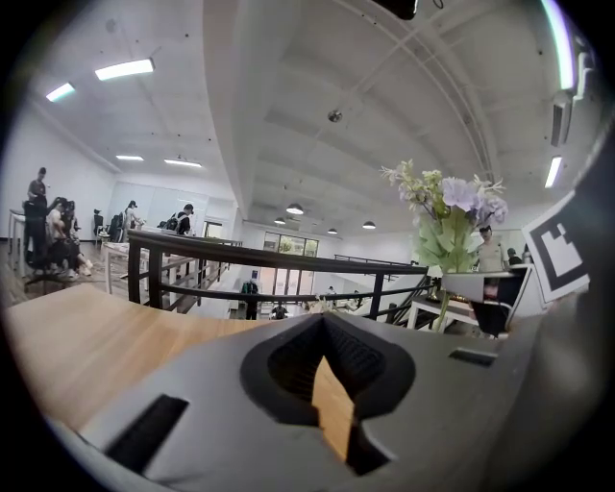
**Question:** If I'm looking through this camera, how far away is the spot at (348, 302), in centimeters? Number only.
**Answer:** 611.6

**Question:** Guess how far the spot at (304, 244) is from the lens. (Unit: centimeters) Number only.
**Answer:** 622.1

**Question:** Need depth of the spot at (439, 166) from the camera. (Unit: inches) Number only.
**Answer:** 111.8

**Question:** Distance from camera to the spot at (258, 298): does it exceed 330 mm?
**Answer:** yes

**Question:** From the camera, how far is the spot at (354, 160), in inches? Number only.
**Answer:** 138.0

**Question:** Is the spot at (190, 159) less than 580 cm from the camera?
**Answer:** yes

